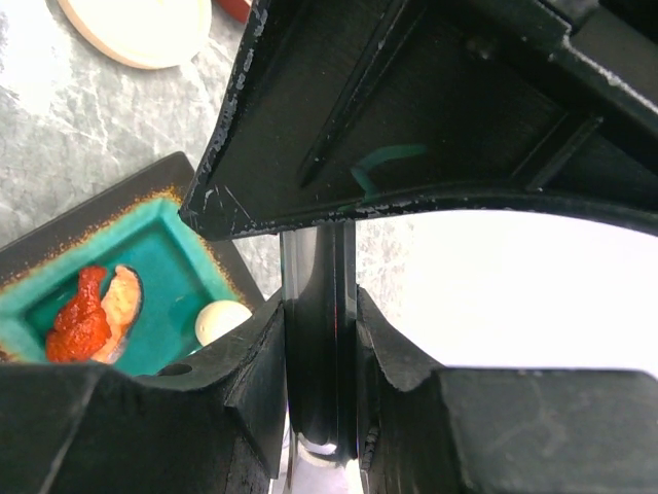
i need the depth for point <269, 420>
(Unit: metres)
around 0.098m
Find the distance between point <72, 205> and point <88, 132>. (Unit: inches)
around 2.2in
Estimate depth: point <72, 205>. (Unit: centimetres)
around 30.2cm
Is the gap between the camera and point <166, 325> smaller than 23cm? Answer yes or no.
no
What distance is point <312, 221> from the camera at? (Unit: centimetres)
around 9.7cm
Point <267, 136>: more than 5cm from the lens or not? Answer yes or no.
yes
